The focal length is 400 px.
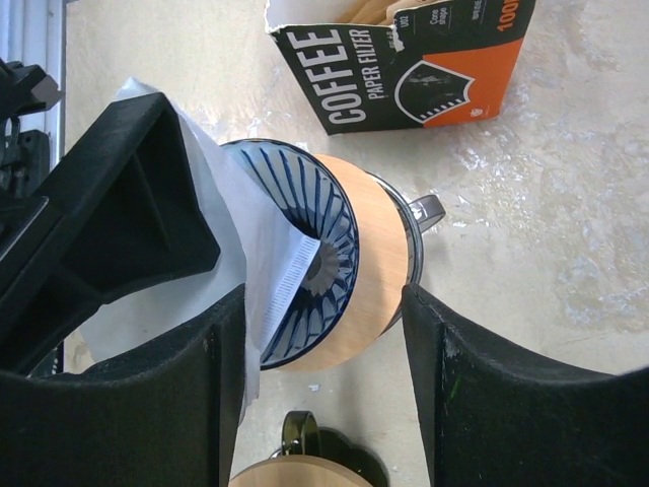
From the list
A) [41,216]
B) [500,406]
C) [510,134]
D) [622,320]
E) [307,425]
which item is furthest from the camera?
[510,134]

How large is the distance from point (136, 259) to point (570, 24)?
347 millimetres

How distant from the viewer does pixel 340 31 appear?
20.1cm

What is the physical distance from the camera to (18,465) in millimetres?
42

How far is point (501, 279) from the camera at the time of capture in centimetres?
28.2

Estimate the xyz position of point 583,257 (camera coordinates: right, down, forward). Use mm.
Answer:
(175, 6, 273)

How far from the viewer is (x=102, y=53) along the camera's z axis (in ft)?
1.301

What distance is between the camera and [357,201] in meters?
0.214

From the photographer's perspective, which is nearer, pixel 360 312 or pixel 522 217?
pixel 360 312

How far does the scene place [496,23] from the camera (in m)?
0.200

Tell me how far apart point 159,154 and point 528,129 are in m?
0.267

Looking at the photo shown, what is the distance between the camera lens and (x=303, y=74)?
0.242 meters

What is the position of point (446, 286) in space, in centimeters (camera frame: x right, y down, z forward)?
(8.4, 2.7, 28.9)

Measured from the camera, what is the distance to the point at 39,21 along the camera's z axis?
1.366 ft

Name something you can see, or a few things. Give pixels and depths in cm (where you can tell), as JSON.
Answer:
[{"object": "coffee filter box", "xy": [406, 61], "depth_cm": 22.9}, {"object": "white coffee filter", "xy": [244, 254]}, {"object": "blue-ribbed dripper", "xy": [325, 264], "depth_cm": 20.2}]

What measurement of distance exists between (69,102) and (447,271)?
1.306 ft

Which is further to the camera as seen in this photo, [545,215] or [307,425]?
[545,215]

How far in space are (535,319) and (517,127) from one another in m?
0.142
